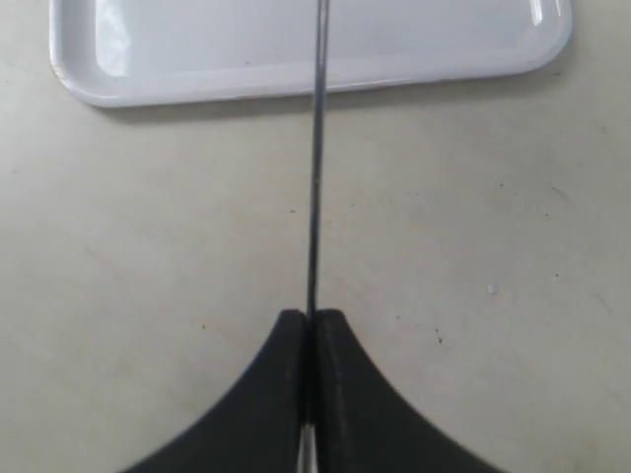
Prompt: How far does the camera sit from point (x=349, y=424)? Use millimeters. Number only.
Response: 71

Prompt: Work out how far point (x=509, y=426) is from the camera's viewpoint. Use millimeters. Number only.
Response: 223

Prompt: Is distance camera to point (x=557, y=146) smaller than 110 millimetres?
Response: No.

Prompt: What's the depth to point (x=315, y=147)? Use millimeters. Number only.
Response: 244

